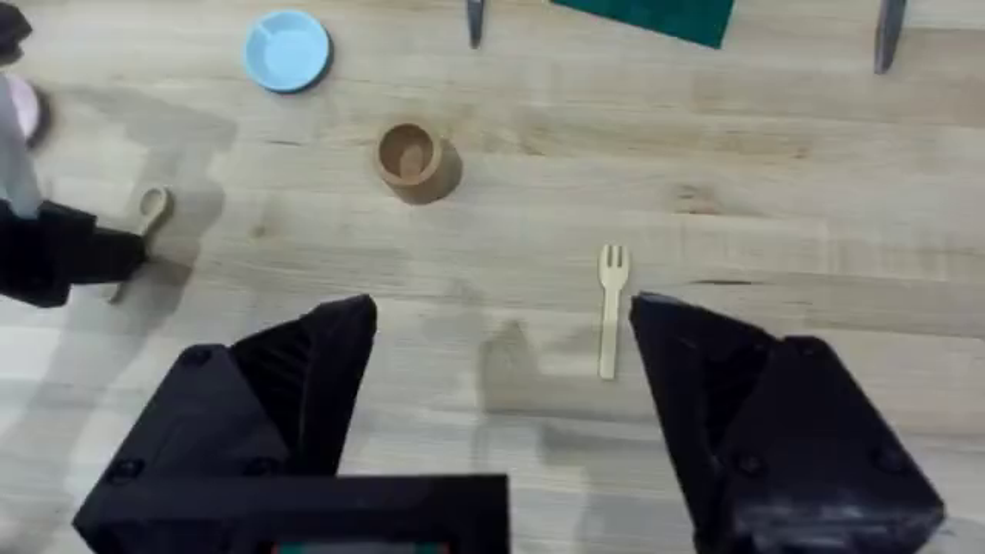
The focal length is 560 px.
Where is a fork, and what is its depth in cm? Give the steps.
Pixel: (610, 308)
Edge pixels: (614, 245), (614, 379)
Size in pixels = 379 − 245 = 134 px
True size ≈ 11.3 cm
Distance from the camera = focal length × true size ÷ size in pixels = 560 × 11.3 ÷ 134 = 47.2 cm
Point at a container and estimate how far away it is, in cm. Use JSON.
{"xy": [411, 162], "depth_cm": 47.4}
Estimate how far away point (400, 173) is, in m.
0.47
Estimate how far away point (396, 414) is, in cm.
47.1
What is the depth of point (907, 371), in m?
0.46
